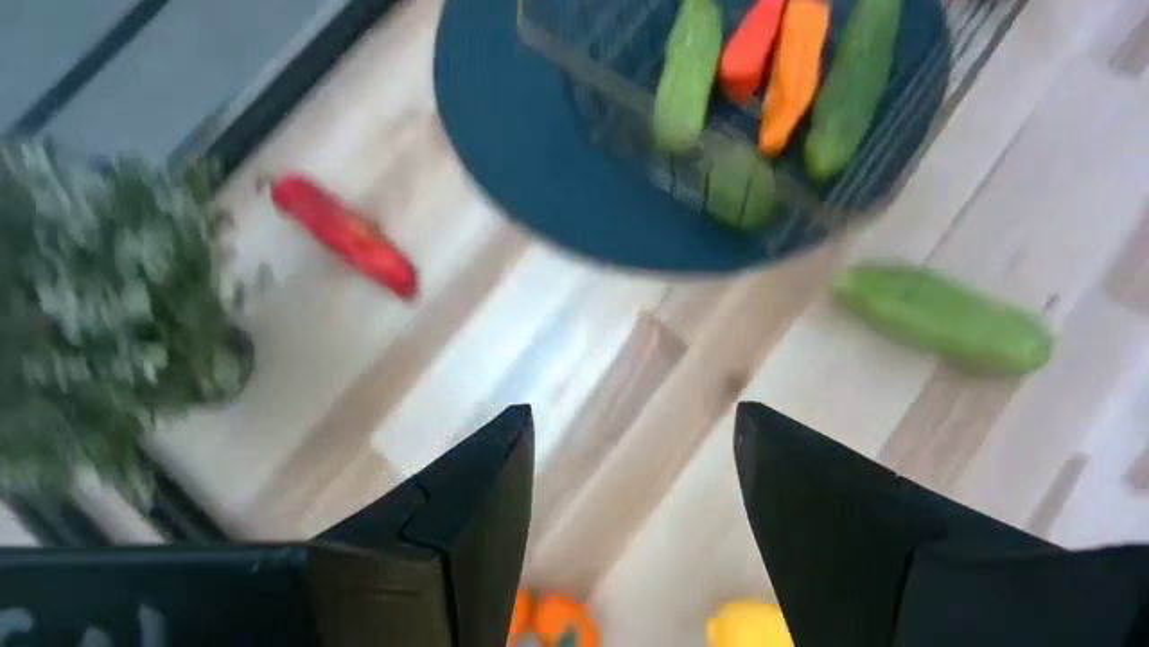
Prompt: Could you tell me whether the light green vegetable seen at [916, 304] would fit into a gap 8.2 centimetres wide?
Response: Yes.

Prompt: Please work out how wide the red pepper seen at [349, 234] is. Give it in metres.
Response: 0.030 metres.

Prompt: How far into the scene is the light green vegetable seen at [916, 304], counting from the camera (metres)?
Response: 0.346 metres.

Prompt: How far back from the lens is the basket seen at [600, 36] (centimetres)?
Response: 44.9 centimetres.

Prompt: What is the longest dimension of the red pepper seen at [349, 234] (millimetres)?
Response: 124 millimetres.

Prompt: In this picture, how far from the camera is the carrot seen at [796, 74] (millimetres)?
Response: 398 millimetres.

